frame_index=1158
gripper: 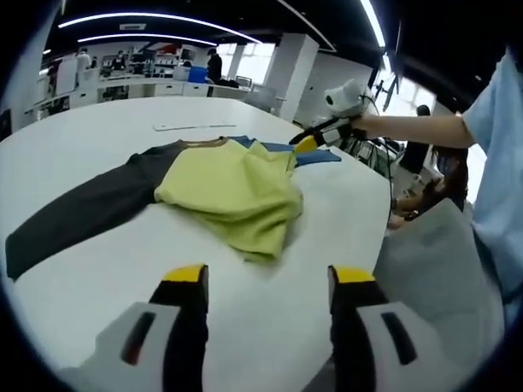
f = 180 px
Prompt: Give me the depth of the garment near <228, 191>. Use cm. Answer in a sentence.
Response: It's about 28.2 centimeters away.

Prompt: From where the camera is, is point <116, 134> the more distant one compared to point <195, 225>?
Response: Yes

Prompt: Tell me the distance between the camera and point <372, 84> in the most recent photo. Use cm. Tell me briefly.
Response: 78.1 centimeters or so.

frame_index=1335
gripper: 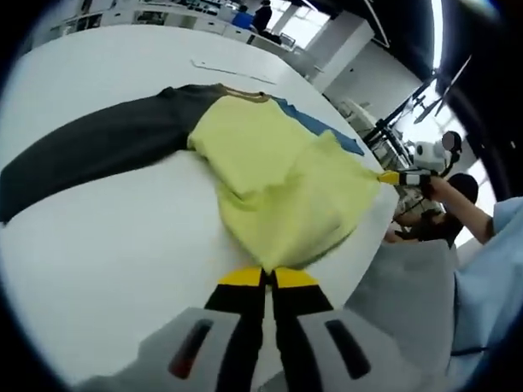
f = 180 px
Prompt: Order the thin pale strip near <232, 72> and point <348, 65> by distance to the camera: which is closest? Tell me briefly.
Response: The thin pale strip near <232, 72>, it seems.

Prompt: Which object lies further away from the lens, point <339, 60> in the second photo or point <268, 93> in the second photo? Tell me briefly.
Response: Point <339, 60> in the second photo, I'd say.

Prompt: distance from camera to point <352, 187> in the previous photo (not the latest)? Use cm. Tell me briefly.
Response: 45.8 centimeters or so.

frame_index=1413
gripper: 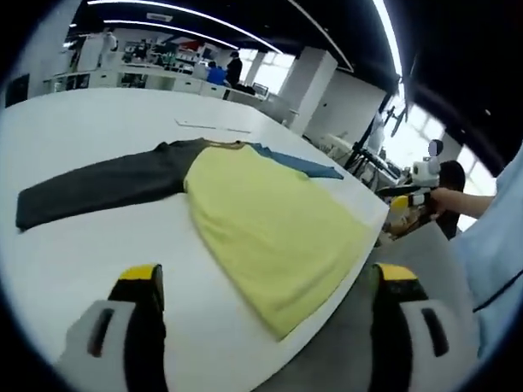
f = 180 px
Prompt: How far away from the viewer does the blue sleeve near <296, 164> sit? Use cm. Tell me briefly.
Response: About 57.1 centimeters.

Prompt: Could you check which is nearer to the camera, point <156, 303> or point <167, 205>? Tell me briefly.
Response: Point <156, 303>, I think.

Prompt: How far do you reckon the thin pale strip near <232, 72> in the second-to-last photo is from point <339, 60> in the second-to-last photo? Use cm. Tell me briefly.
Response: Just about 439.8 centimeters.

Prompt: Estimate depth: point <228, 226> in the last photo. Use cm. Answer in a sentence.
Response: That's 24.6 centimeters.

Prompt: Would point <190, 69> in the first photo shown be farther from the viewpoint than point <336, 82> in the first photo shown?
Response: No

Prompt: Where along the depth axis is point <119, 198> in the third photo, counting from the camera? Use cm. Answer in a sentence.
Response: That's 19.1 centimeters.

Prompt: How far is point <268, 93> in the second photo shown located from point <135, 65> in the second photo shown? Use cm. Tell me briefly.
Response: Straight line: 36.3 centimeters.

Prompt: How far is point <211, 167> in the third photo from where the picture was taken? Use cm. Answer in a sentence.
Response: It's 34.4 centimeters away.

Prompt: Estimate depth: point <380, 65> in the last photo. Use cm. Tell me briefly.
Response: 257.9 centimeters from the camera.

